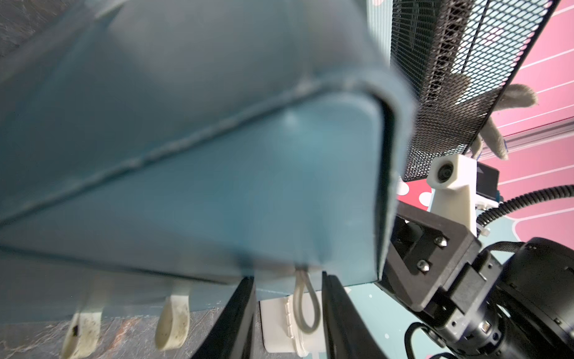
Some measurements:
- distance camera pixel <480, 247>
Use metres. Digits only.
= 0.146
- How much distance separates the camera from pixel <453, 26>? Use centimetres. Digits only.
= 17.2
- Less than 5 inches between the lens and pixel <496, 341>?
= nope
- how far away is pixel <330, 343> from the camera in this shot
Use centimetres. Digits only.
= 7.2
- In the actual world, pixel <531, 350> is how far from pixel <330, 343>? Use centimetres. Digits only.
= 21.6
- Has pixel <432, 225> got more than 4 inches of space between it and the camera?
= yep
